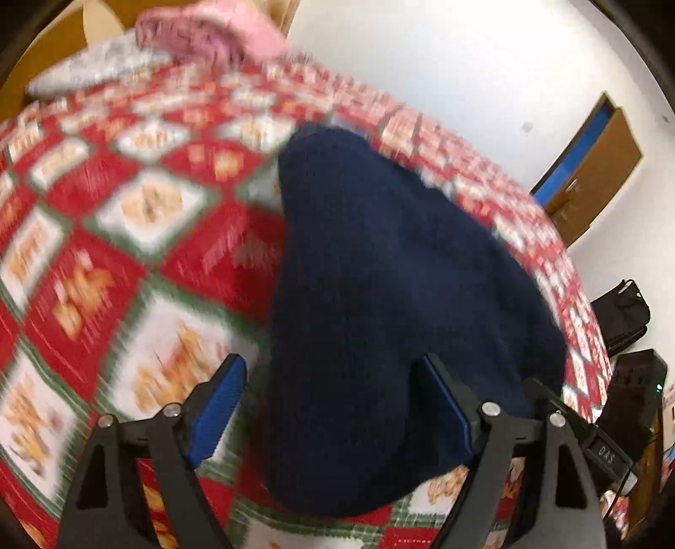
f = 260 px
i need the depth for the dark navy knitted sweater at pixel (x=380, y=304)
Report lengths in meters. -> About 0.111 m
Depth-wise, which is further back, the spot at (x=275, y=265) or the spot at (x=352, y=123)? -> The spot at (x=352, y=123)
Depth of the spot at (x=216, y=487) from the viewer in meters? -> About 0.091 m
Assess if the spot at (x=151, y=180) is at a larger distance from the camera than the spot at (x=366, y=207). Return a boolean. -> True
